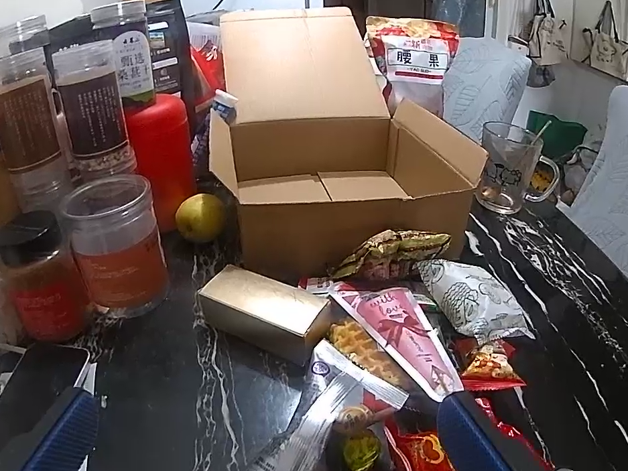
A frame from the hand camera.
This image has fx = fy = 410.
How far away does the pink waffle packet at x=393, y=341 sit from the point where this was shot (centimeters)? Around 28.3 centimeters
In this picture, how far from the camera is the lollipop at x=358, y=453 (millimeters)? Around 232 millimeters
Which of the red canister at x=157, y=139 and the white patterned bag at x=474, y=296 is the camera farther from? The red canister
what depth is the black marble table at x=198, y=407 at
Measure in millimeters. Around 291 millimeters
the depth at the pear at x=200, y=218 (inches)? Around 17.0 inches
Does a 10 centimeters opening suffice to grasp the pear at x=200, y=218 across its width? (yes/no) Yes
